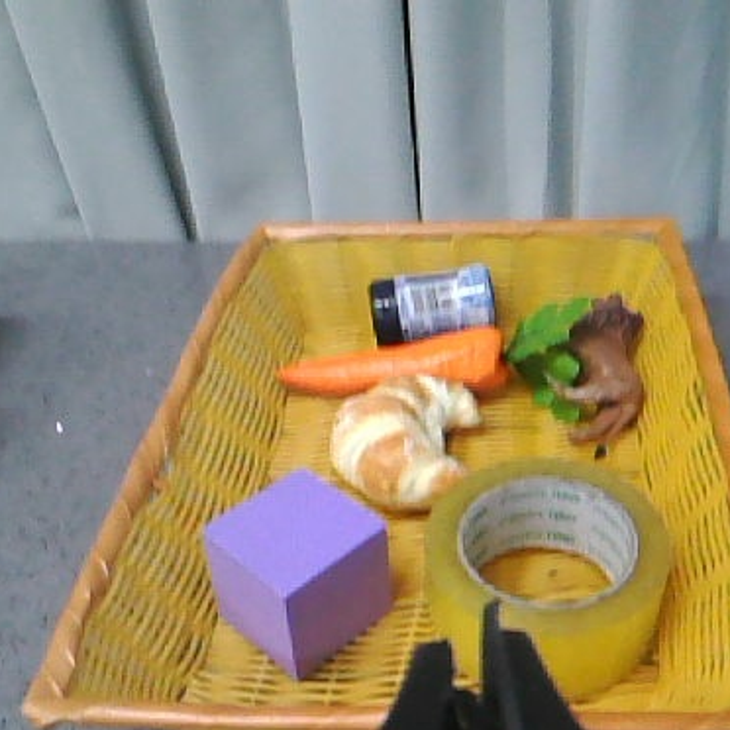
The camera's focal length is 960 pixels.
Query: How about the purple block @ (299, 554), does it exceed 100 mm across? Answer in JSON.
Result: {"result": false}
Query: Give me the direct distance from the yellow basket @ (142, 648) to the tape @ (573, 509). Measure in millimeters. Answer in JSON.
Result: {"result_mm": 207}
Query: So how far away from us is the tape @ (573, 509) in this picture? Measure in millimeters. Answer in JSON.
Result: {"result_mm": 469}
